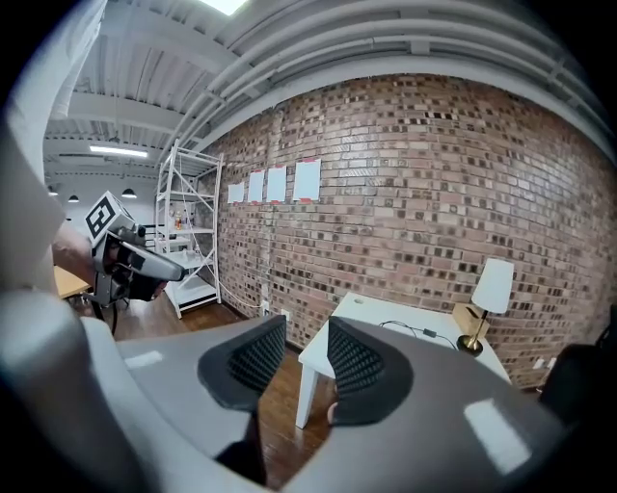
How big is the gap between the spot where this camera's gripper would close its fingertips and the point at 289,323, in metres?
1.281

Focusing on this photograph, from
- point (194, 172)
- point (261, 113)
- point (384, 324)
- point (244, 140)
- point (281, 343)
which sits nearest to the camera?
point (281, 343)

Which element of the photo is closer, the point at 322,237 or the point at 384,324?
the point at 384,324

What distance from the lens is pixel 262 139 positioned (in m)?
1.195

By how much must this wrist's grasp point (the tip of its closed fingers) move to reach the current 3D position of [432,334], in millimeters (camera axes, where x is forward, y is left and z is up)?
(354, -550, -340)

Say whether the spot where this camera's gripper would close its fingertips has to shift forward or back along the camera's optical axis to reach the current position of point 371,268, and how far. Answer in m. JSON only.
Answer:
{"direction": "forward", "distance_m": 0.739}

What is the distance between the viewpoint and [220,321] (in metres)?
1.440

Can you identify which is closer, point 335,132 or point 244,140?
point 335,132

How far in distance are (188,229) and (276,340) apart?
6.309 feet

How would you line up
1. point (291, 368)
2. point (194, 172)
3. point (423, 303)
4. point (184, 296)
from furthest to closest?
point (194, 172) → point (184, 296) → point (291, 368) → point (423, 303)

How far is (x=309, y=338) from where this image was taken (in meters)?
1.112

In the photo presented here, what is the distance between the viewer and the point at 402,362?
47mm

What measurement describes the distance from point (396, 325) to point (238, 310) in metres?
1.674

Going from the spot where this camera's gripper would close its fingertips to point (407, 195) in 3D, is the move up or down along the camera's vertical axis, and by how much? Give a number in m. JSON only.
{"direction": "up", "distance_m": 0.332}

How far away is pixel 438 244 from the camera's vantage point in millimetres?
647

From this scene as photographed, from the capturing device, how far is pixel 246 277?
144.0 cm

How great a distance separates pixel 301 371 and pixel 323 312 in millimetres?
579

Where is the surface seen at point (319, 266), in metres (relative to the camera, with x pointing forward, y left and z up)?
(1.017, -0.079, -0.150)

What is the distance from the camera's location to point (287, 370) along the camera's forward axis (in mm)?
987

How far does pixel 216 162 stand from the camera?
153.5 cm

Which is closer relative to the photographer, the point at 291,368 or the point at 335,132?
the point at 335,132

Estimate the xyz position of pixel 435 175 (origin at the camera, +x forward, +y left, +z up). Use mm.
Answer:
(615, -710, 389)

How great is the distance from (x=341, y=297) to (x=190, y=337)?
39.30 inches

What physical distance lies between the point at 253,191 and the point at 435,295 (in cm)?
162.6

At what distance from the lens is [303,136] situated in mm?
988

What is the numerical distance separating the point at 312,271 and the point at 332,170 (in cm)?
71.5

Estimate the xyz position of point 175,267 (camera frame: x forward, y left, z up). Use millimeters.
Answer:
(172, 198, -33)
